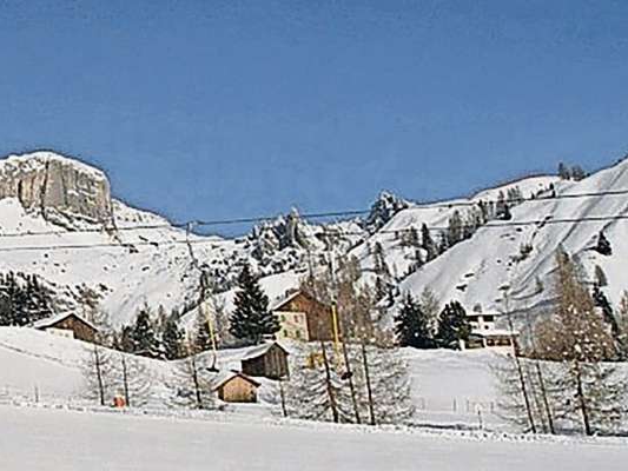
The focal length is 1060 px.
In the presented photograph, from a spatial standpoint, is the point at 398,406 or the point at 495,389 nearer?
the point at 398,406

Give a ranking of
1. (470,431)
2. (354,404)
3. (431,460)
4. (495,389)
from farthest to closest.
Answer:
(495,389), (354,404), (470,431), (431,460)

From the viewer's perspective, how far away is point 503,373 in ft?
247

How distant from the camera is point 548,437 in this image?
45363mm

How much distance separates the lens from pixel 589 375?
58.4 metres

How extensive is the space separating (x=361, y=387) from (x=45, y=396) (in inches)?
800

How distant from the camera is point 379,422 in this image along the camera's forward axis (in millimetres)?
57950

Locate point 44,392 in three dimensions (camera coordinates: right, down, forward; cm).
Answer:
(-1766, 1030, 6937)

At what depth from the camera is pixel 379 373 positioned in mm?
63579

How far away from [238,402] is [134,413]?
16774mm

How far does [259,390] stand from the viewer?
74.8 metres

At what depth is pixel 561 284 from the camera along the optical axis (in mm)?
70060

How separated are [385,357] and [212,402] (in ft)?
37.2

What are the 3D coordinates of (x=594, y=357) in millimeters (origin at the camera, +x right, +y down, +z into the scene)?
(15738, 6845, 59834)

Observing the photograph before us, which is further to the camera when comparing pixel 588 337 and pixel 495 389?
pixel 495 389

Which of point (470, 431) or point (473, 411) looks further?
point (473, 411)

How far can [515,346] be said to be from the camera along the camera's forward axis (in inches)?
2547

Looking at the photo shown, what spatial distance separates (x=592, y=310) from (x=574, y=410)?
15.6m

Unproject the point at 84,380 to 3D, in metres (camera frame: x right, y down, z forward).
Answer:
(-16.09, 10.19, 74.26)

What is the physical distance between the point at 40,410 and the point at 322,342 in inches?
670

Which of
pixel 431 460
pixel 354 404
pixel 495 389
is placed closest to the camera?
pixel 431 460

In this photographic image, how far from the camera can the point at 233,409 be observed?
6582cm

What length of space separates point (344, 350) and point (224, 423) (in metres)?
14.5
